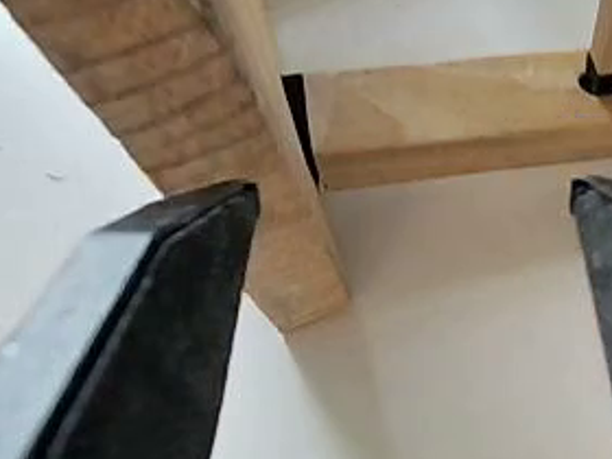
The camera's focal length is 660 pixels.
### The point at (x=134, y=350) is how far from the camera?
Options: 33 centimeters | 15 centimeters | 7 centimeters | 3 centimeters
7 centimeters

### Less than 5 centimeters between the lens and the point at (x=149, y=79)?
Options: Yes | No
No

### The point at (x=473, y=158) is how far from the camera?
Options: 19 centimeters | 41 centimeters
19 centimeters

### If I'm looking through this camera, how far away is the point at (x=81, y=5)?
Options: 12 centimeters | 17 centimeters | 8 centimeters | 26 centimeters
8 centimeters

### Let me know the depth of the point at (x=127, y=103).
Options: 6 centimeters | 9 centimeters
9 centimeters

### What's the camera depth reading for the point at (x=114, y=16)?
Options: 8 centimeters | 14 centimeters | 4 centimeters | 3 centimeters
8 centimeters

